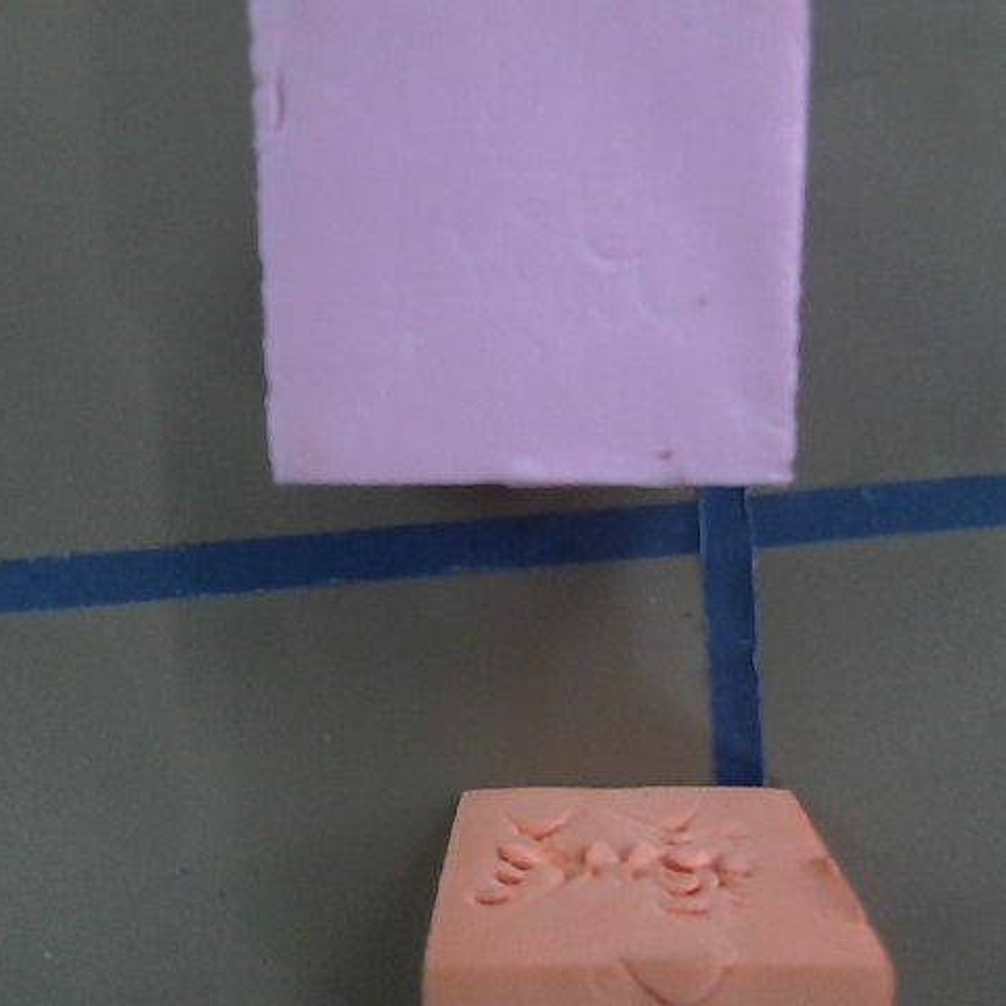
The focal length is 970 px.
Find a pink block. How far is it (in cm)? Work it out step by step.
Position in the image: (533, 200)
Opposite edges: (263, 242), (799, 242)
Size in the image = 799 - 263 = 536 px
Physical size ≈ 6.2 cm
Depth = focal length · physical size / size in the image = 970 · 6.2 / 536 = 11.2 cm
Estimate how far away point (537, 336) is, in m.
0.114
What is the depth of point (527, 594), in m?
0.178
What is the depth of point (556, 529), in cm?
17.7
